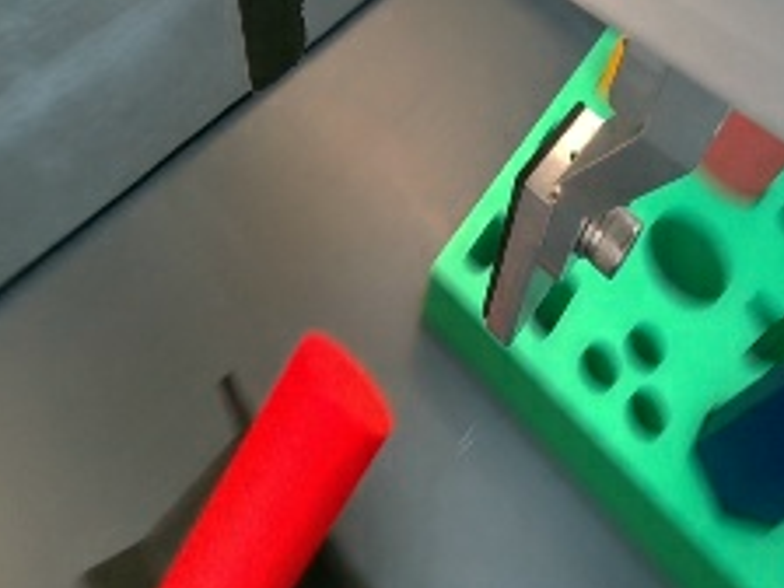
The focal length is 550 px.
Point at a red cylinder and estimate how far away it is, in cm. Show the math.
Position in the image: (323, 421)
Opposite edges: (205, 511), (305, 569)
Span in pixels = sqrt((305 - 205)^2 + (569 - 511)^2) = 116 px
Physical span: about 4.8 cm
Distance = focal length * physical span / span in pixels = 550 * 4.8 / 116 = 22.8 cm
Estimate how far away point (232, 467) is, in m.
0.24
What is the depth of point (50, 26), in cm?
36.9
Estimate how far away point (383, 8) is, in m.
0.49
